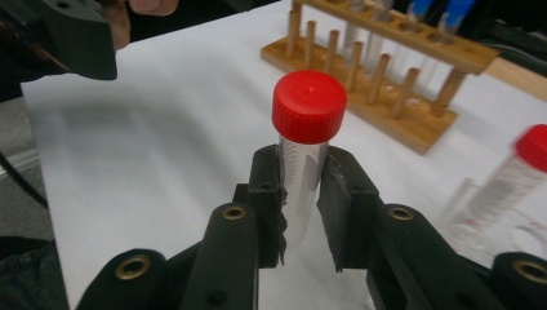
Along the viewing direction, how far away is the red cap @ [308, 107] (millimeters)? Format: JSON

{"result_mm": 62}

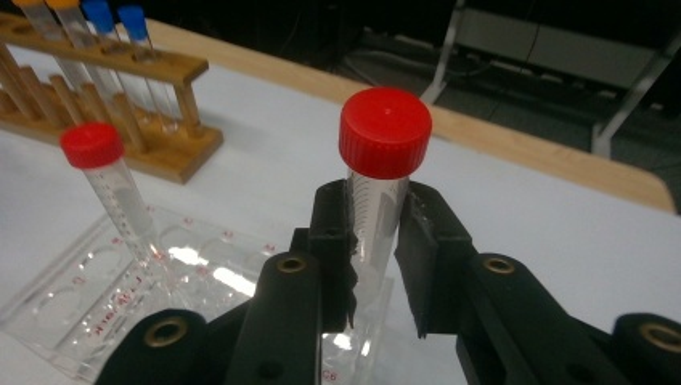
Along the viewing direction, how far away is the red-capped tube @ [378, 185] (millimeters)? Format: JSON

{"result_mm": 75}

